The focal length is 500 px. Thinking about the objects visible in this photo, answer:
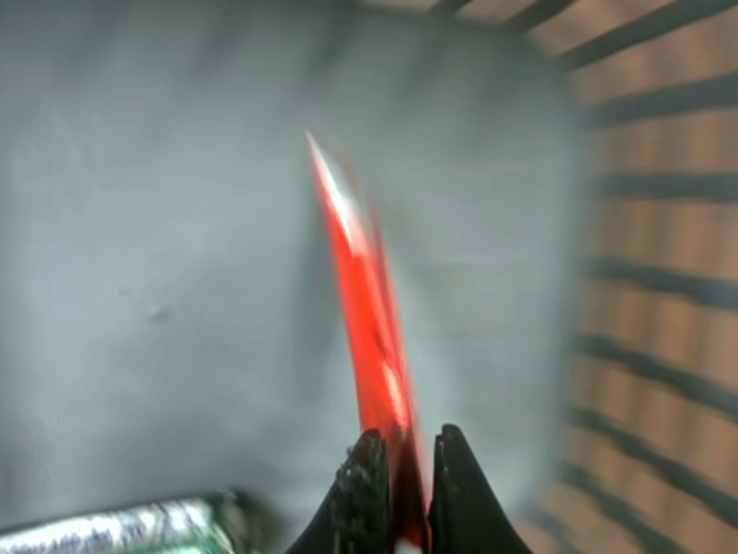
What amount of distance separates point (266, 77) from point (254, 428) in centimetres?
13.7

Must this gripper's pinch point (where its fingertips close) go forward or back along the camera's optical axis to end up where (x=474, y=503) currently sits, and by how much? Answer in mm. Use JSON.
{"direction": "back", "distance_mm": 28}

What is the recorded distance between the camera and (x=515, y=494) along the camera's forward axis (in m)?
0.235

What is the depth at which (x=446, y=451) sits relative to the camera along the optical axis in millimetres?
82

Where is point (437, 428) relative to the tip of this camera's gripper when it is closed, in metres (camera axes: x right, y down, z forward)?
(0.023, 0.035, 0.130)

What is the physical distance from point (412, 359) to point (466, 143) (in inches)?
3.70

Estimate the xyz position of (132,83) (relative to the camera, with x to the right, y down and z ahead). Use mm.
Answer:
(-80, -66, 177)

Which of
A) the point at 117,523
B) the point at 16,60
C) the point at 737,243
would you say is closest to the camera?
the point at 737,243

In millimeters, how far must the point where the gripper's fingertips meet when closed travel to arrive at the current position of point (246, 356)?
122

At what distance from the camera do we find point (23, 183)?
0.176 metres

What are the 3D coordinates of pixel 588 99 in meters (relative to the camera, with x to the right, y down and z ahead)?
(0.091, -0.074, 0.199)

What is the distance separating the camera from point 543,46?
0.196 m

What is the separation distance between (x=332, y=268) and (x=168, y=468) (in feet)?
0.337

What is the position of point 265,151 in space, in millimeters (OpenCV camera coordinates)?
(-38, -47, 190)

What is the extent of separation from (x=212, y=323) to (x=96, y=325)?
0.040 metres

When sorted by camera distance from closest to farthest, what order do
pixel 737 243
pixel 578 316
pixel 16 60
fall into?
pixel 737 243
pixel 16 60
pixel 578 316

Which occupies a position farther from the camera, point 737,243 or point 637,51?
point 637,51

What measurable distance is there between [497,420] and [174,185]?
170mm

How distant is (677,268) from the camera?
0.554 feet

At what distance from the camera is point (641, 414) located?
188 mm

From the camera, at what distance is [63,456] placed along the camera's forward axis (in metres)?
0.196

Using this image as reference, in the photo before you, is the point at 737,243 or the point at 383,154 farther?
the point at 383,154

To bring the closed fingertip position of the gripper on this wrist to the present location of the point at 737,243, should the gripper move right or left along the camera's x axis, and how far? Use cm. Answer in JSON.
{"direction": "right", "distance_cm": 10.9}

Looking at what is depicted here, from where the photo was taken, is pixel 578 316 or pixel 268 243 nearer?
pixel 268 243

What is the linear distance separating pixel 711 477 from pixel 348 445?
139 millimetres

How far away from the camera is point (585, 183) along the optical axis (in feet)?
0.679

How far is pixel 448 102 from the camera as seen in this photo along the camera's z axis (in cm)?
19.8
